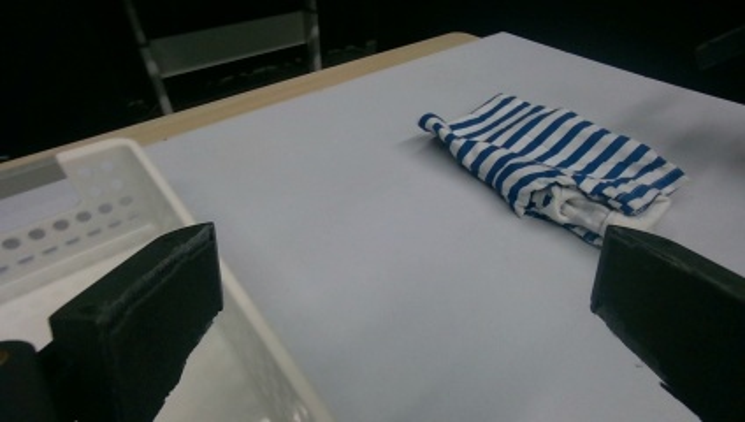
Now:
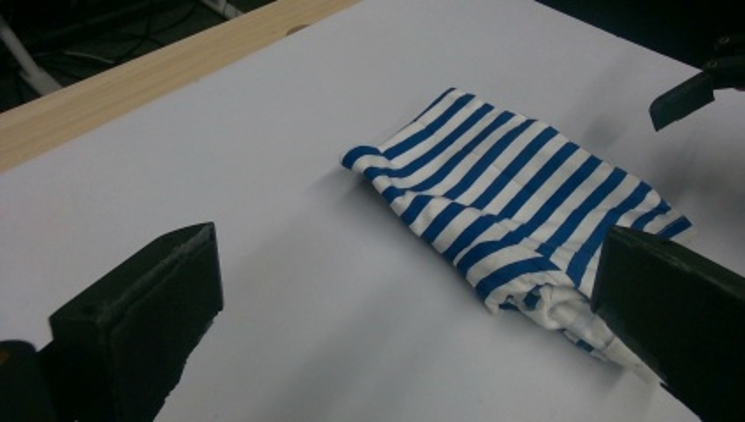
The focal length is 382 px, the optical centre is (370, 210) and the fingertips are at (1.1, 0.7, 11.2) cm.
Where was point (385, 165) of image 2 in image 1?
[447, 128]
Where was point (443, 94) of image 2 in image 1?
[494, 97]
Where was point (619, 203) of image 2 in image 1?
[624, 158]
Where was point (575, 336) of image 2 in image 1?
[581, 229]
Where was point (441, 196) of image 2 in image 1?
[485, 141]
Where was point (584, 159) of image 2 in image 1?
[596, 130]
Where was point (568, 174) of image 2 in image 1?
[583, 140]
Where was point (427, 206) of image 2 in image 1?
[475, 146]
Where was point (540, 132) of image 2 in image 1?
[562, 115]
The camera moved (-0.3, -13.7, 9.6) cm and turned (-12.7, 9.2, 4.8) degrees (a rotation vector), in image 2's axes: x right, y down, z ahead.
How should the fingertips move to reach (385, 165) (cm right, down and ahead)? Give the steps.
Match in image 1: (447, 128)
Lens distortion: small
Without the rotation = (447, 128) rotated by (12.7, -9.2, -4.8) degrees = (377, 32)
Shift in y = 32 - 165 = -133 px
Pixels from centre = 32 - 210 = -178 px
Depth = (focal length * move down - pixels from centre * move ahead) / shift = (382 * (-13.7) - (-178) * 9.6) / (-133) = (-5233.4 - (-1708.8)) / (-133) = -3524.6 / (-133) = 26.5 cm
Right of the camera = (x - centre x) * depth / focal length = (385 - 370) * 26.5 / 382 = 1.0 cm
Down from the camera = (y - centre y) * depth / focal length = (165 - 210) * 26.5 / 382 = -3.1 cm
From the fingertips = (right, down, depth) - fingertips = (1.0, -3.1, 26.5) - (1.1, 0.7, 11.2) = (-0.1, -3.8, 15.3) cm
Is that point where the fingertips would close? no
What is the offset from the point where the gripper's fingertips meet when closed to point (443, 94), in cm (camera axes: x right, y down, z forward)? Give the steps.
Match in image 1: (494, 97)
Lens distortion: small
Without the rotation = (494, 97) rotated by (12.7, -9.2, -4.8) degrees = (424, -5)
Shift in y = -5 - 94 = -99 px
Pixels from centre = -5 - 210 = -215 px
Depth = (focal length * move down - pixels from centre * move ahead) / shift = (382 * (-13.7) - (-215) * 9.6) / (-99) = (-5233.4 - (-2064)) / (-99) = -3169.4 / (-99) = 32.0 cm
Right of the camera = (x - centre x) * depth / focal length = (443 - 370) * 32.0 / 382 = 6.1 cm
Down from the camera = (y - centre y) * depth / focal length = (94 - 210) * 32.0 / 382 = -9.7 cm
From the fingertips = (right, down, depth) - fingertips = (6.1, -9.7, 32.0) - (1.1, 0.7, 11.2) = (5.0, -10.4, 20.8) cm
Is that point where the fingertips would close? no
